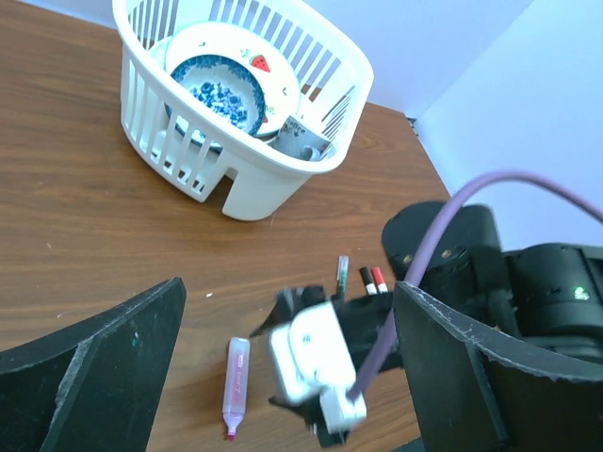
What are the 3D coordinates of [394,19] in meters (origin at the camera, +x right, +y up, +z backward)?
(0.178, 0.431, -0.748)

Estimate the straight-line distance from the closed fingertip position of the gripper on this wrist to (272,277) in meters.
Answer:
0.351

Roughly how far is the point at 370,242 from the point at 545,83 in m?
0.545

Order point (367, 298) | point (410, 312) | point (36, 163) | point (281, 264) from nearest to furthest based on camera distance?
1. point (410, 312)
2. point (367, 298)
3. point (36, 163)
4. point (281, 264)

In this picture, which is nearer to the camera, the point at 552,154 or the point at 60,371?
the point at 60,371

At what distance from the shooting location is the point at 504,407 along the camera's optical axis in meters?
0.066

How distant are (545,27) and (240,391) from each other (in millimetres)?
934

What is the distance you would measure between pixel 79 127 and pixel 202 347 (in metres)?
0.318

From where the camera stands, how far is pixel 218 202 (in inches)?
20.19

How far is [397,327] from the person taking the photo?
0.468 ft

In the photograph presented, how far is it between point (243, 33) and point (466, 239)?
20.55 inches

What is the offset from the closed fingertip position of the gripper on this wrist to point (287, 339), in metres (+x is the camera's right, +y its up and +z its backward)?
(-0.003, -0.038, -0.060)

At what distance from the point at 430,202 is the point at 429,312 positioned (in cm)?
14.6

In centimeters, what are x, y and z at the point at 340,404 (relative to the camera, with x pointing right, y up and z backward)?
(1.8, -9.4, -19.6)

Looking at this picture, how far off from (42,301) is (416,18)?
816mm

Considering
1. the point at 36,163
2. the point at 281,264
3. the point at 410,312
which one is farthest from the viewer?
the point at 281,264

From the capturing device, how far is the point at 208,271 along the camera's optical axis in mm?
450

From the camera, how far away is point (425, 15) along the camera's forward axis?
2.497 ft

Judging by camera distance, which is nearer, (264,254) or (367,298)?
(367,298)

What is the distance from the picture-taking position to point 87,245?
1.288 feet

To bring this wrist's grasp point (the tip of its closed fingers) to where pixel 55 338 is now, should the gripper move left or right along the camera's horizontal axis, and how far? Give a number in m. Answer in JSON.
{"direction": "left", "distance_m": 0.053}

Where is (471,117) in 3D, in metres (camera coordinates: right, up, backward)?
(0.416, 0.283, -0.925)

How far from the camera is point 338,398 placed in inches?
7.78

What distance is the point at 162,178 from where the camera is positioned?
48.6 centimetres

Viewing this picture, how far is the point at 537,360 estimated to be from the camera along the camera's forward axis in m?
0.073

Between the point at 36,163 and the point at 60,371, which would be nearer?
the point at 60,371

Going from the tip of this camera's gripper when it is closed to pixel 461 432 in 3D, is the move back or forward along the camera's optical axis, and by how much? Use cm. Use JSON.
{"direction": "back", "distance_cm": 6.4}
